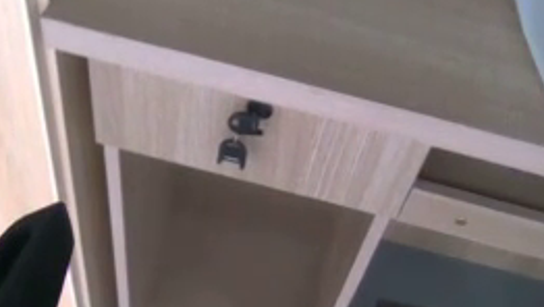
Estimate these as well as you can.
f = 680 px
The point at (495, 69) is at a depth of 559 mm.
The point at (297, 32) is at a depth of 547 mm.
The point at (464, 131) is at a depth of 510 mm.
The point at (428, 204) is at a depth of 597 mm.
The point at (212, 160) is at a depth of 598 mm.
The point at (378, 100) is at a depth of 511 mm.
